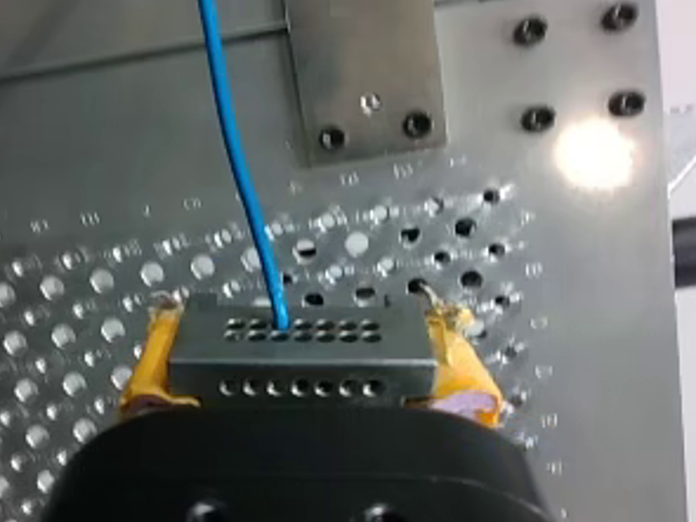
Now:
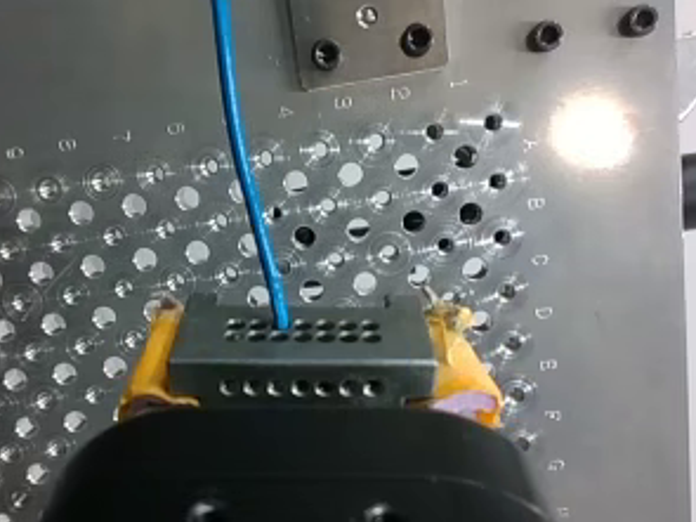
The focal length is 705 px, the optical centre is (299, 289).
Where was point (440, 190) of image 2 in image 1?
[441, 258]
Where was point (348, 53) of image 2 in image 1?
[353, 135]
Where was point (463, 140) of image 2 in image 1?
[463, 213]
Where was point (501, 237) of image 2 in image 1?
[501, 301]
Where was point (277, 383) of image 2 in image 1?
moved
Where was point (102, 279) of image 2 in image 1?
[121, 343]
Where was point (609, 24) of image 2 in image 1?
[600, 106]
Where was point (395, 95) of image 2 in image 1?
[398, 173]
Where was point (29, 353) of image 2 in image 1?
[51, 411]
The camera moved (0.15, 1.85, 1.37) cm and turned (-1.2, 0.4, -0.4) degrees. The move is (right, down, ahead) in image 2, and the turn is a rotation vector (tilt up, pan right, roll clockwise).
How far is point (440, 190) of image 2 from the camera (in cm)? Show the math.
Same point in image 1: (441, 258)
Lens distortion: small
Without the rotation = (441, 258) rotated by (1.2, -0.4, 0.4) degrees = (436, 244)
Shift in y = 244 - 190 = 54 px
Pixels from centre = 244 - 289 = -45 px
Depth = (focal length * move down - pixels from centre * move ahead) / shift = (705 * 1.85 - (-45) * 1.37) / 54 = (1304.25 - (-61.65)) / 54 = 1365.9 / 54 = 25.3 cm
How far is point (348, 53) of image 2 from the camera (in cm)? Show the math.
Same point in image 1: (353, 135)
Lens distortion: small
Without the rotation = (353, 135) rotated by (1.2, -0.4, 0.4) degrees = (349, 120)
Shift in y = 120 - 53 = 67 px
Pixels from centre = 120 - 289 = -169 px
Depth = (focal length * move down - pixels from centre * move ahead) / shift = (705 * 1.85 - (-169) * 1.37) / 67 = (1304.25 - (-231.53)) / 67 = 1535.78 / 67 = 22.9 cm
